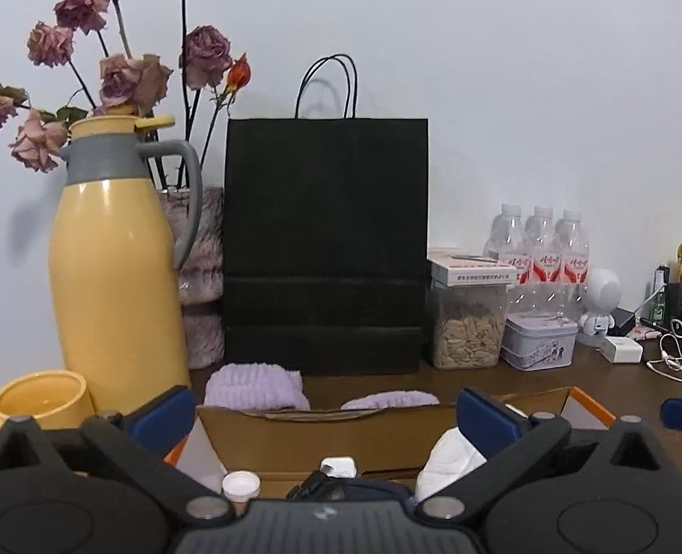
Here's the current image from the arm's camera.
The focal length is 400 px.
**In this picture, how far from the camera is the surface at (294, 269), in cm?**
Approximately 49.8 centimetres.

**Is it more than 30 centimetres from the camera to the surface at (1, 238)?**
yes

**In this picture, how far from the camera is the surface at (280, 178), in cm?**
Looks like 47.9 centimetres.

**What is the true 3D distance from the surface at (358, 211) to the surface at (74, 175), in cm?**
It comes to 32.5 centimetres.

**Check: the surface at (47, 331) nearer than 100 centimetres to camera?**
yes

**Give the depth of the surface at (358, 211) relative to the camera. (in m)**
Its depth is about 0.487 metres.

